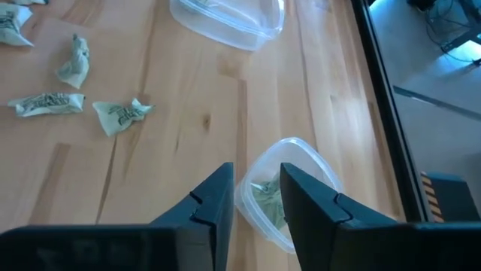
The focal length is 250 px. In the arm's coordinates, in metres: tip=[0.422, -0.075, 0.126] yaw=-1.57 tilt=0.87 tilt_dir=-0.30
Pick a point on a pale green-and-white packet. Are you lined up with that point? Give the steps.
Pale green-and-white packet: pixel (47, 102)
Going straight down, the gripper lands at: (201, 215)
Error right in the picture ≈ -0.141 m
Error up in the picture ≈ 0.082 m
Picture right, in the arm's axes = (cos(yaw), sin(yaw)) = (cos(-1.57), sin(-1.57)) = (0.001, -1.000)
Picture up, in the arm's axes = (-sin(yaw), cos(yaw)) = (1.000, 0.001)
Move = error right × picture right + error up × picture up = -0.141 × (0.001, -1.000) + 0.082 × (1.000, 0.001) = (0.082, 0.141) m
Goal = tip + move = (0.422, -0.075) + (0.082, 0.141) = (0.504, 0.066) m
Length of the move = √(0.082² + 0.141²) = 0.163 m
Lined up (within 0.02 m)? 0.163 ≥ 0.02, so no
